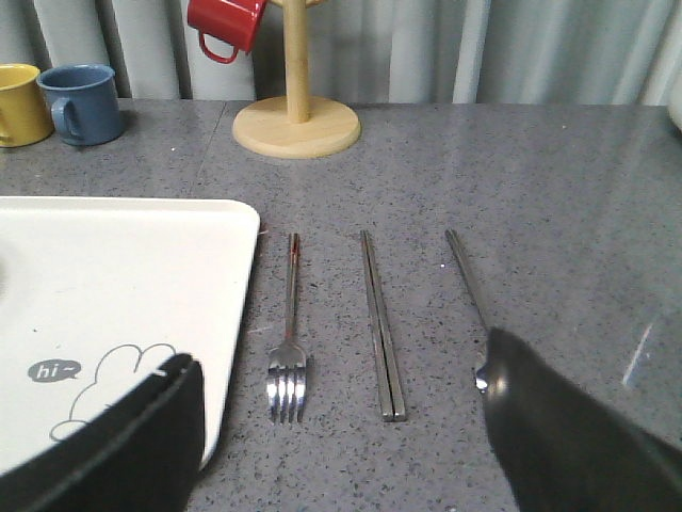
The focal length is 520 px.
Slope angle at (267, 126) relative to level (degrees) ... 1°
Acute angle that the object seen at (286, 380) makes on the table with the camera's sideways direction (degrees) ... 87°
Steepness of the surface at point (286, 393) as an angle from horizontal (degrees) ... 10°
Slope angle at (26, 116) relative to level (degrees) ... 89°
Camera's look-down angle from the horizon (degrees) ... 39°
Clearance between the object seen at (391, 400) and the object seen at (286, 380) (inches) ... 1.8 in
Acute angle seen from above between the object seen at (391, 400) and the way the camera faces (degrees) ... 5°
